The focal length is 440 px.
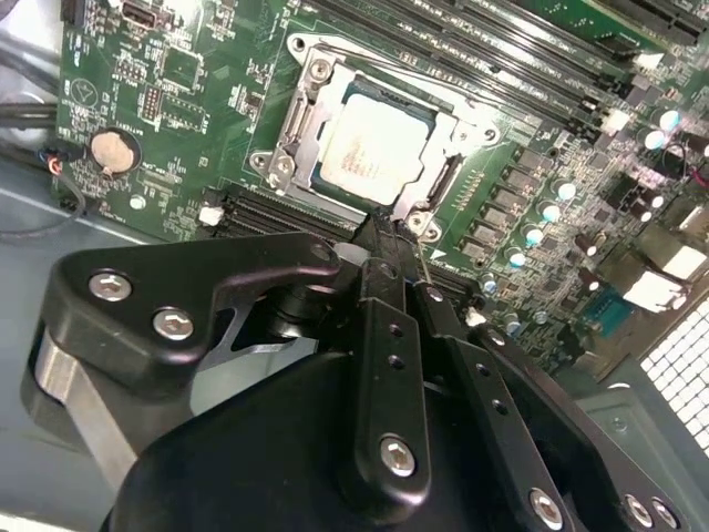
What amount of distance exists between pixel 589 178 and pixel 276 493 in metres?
0.210

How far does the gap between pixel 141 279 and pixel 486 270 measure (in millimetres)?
197

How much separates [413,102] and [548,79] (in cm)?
5.8

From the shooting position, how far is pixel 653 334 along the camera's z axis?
0.216m

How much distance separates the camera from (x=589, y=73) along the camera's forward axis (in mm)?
185

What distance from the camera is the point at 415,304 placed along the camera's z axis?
4.72 inches

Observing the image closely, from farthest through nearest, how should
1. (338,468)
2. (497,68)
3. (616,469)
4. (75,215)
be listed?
(75,215), (497,68), (616,469), (338,468)

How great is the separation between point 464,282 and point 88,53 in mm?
210

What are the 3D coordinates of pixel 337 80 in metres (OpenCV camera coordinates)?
(-0.006, -0.078, 0.187)

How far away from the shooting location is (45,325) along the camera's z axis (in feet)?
0.223

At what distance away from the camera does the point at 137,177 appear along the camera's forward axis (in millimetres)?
220

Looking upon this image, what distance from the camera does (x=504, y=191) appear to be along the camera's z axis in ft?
0.685

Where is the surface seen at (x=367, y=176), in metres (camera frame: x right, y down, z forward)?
(0.007, -0.041, 0.206)

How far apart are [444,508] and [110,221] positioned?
0.228 metres

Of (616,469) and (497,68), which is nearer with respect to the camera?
(616,469)

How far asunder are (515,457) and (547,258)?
0.596 ft

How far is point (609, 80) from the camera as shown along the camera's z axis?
7.22 inches

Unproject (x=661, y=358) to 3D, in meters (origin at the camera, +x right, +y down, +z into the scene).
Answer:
(0.148, 0.045, 0.208)

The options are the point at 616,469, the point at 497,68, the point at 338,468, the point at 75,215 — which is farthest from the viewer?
the point at 75,215

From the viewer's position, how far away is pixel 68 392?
7.0cm

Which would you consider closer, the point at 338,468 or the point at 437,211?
the point at 338,468

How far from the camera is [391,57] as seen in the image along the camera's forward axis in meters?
0.186

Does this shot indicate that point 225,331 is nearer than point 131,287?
No
